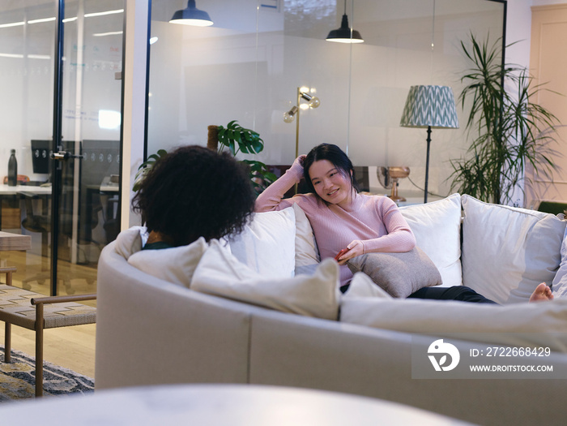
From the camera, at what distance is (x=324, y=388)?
1255 mm

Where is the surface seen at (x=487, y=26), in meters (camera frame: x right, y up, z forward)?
(1.79, 1.64, 5.91)

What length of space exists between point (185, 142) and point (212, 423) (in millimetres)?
3790

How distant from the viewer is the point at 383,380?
120cm

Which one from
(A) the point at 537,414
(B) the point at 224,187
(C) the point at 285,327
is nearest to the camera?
(A) the point at 537,414

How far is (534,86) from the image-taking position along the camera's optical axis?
618 centimetres

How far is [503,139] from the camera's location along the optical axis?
5.96 metres

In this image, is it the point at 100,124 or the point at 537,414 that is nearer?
the point at 537,414

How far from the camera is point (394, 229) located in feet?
9.28

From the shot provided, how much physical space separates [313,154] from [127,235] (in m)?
1.07

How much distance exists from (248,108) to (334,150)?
6.05 feet

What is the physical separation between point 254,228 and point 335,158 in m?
0.51

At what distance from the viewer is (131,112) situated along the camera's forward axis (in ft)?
13.9

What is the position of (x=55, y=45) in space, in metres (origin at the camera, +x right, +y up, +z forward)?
(-1.63, 1.20, 4.82)

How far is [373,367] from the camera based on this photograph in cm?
121

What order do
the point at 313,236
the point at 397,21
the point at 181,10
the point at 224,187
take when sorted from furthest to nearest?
1. the point at 397,21
2. the point at 181,10
3. the point at 313,236
4. the point at 224,187

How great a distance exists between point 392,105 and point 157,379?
4.11 meters

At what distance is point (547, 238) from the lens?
10.1ft

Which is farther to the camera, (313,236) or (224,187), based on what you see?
(313,236)

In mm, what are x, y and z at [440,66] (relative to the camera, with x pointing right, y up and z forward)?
(1308, 1216, 5613)

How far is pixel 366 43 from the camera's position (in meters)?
5.10

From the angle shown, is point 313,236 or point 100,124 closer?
point 313,236

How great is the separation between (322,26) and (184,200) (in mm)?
3348
